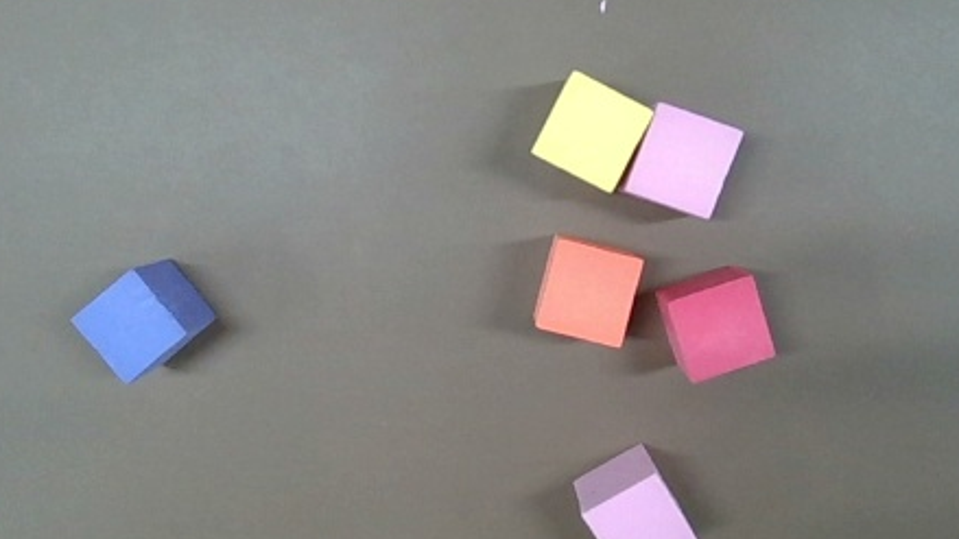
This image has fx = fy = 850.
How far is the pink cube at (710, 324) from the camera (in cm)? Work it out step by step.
Real size: about 6.4 cm
Edge pixels: (669, 338), (760, 308)
Apparent size = sqrt((760 - 669)^2 + (338 - 308)^2) = 96 px
Distance from the camera = focal length * real size / apparent size = 850 * 6.4 / 96 = 56.7 cm
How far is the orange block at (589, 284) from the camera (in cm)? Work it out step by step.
Real size: about 6.4 cm
Edge pixels: (576, 336), (600, 245)
Apparent size = sqrt((600 - 576)^2 + (336 - 245)^2) = 94 px
Distance from the camera = focal length * real size / apparent size = 850 * 6.4 / 94 = 57.9 cm
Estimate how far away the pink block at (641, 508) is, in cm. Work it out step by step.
Real size: about 5.9 cm
Edge pixels: (595, 535), (669, 492)
Apparent size = sqrt((669 - 595)^2 + (535 - 492)^2) = 86 px
Distance from the camera = focal length * real size / apparent size = 850 * 5.9 / 86 = 58.3 cm
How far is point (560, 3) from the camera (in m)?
0.60
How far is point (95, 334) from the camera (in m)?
0.58
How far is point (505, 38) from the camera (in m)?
0.61
